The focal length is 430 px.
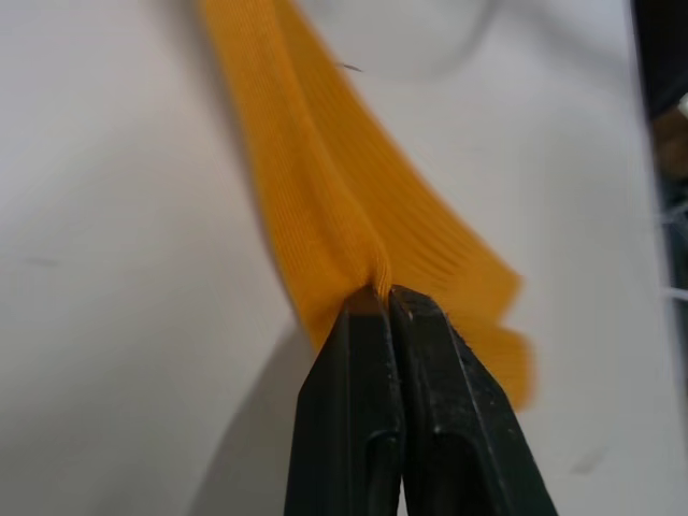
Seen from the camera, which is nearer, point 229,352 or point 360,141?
point 229,352

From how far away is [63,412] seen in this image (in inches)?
2.84

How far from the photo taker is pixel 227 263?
0.309ft

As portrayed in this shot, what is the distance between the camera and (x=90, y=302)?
0.08 meters

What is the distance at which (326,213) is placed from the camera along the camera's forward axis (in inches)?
3.97

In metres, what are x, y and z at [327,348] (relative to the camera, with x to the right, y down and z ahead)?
(-0.003, 0.016, 0.072)

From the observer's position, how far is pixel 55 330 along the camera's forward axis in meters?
0.08

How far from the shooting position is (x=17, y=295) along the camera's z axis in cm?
7.8

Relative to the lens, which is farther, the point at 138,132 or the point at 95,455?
the point at 138,132

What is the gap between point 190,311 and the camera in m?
0.09

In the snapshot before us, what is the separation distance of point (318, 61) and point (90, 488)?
0.11 metres

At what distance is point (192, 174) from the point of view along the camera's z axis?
0.328 ft

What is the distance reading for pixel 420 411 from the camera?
0.06 m

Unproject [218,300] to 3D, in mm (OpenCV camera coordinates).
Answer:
(-27, 9, 91)

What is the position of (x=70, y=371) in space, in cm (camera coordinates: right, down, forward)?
(-4.9, 2.1, 7.5)

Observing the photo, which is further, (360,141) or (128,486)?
(360,141)

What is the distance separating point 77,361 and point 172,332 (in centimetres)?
1.7

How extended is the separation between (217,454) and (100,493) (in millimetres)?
19

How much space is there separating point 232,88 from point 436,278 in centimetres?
7.2
